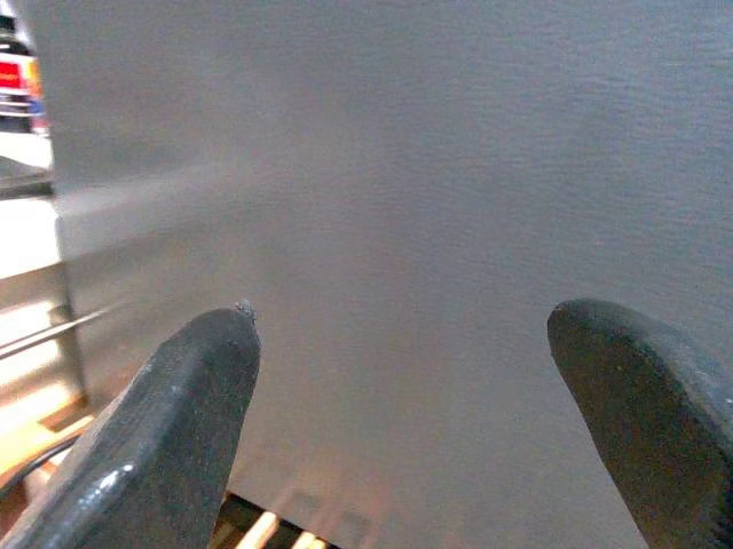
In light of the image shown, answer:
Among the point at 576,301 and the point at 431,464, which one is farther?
the point at 431,464

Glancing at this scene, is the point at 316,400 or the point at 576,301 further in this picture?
the point at 316,400

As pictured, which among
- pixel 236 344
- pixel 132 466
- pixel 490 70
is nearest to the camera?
pixel 132 466

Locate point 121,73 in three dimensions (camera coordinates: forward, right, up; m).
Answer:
(0.251, -0.134, 0.108)

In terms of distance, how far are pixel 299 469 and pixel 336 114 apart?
21.7 centimetres

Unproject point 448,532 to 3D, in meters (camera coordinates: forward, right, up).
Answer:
(0.256, 0.044, -0.145)

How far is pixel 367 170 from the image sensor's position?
207mm

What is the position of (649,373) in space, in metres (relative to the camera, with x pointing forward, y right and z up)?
(0.067, 0.041, -0.015)

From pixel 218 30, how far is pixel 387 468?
243mm

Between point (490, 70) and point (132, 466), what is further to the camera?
point (490, 70)

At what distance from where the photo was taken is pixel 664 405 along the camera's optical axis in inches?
2.55

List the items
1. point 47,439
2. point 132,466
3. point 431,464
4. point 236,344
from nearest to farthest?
1. point 132,466
2. point 236,344
3. point 431,464
4. point 47,439

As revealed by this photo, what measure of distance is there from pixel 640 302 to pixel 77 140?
0.319 m

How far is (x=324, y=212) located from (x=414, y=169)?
50 mm

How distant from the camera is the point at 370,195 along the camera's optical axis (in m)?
0.211

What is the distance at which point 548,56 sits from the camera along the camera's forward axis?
163 millimetres

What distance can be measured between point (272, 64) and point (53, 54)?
0.511 feet

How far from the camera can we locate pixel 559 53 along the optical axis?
0.162m

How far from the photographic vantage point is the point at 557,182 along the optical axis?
176mm

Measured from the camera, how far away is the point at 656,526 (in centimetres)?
6.8

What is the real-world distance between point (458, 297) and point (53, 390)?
360mm

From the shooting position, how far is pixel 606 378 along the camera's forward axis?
0.259 ft

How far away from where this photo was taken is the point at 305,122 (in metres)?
0.212
